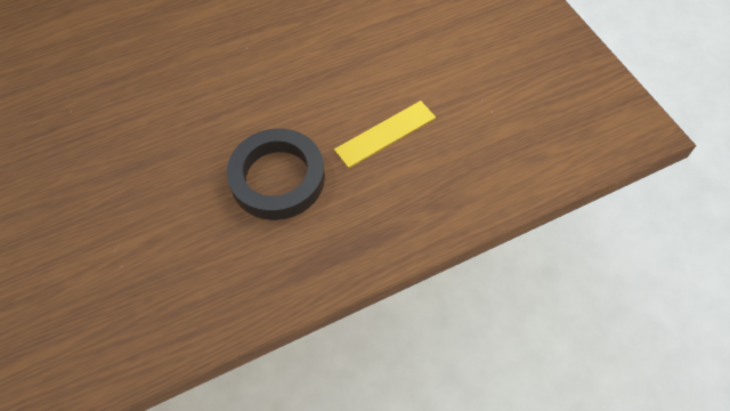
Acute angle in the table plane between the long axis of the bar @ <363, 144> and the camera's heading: 57°
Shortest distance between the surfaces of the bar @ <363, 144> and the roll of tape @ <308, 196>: 2.1 centimeters
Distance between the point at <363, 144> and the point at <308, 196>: 10.7 centimeters
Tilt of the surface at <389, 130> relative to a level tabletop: 0°
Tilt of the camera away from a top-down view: 29°
